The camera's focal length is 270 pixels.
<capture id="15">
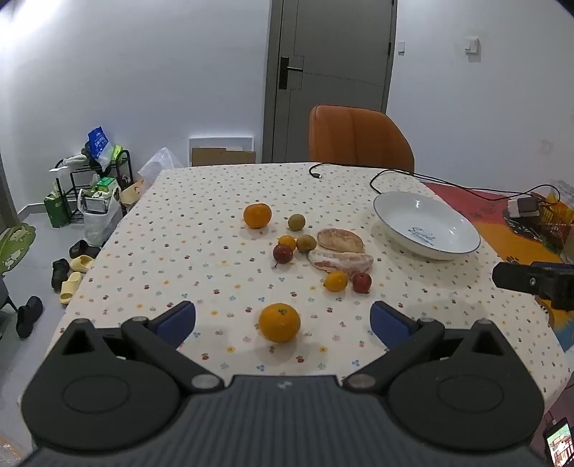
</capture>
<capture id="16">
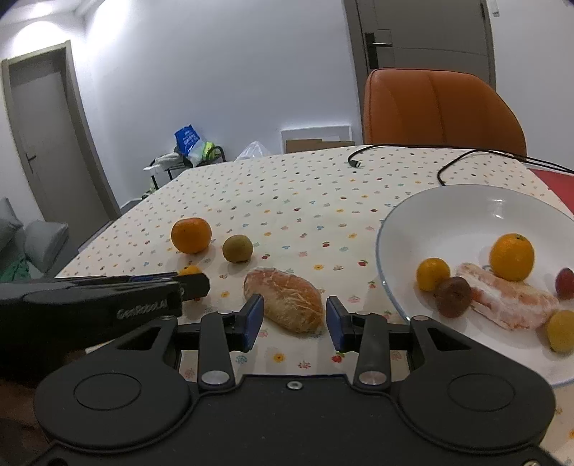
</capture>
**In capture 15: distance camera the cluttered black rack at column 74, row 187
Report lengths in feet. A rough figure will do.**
5

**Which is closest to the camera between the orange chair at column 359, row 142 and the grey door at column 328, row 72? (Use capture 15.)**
orange chair

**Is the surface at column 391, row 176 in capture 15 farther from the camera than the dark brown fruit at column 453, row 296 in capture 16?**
Yes.

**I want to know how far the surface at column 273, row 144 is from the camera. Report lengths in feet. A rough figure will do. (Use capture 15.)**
6

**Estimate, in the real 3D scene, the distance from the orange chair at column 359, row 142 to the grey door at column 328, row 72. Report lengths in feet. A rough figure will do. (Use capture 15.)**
3

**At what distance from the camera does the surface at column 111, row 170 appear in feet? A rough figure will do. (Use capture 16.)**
7

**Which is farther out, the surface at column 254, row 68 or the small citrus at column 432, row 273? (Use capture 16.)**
surface at column 254, row 68

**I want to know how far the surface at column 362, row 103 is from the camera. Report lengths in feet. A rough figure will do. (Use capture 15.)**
6

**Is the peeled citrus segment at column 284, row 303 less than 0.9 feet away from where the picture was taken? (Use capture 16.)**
Yes.

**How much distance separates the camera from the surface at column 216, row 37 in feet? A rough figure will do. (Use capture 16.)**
5

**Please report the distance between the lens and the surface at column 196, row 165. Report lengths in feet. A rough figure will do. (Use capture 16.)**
6

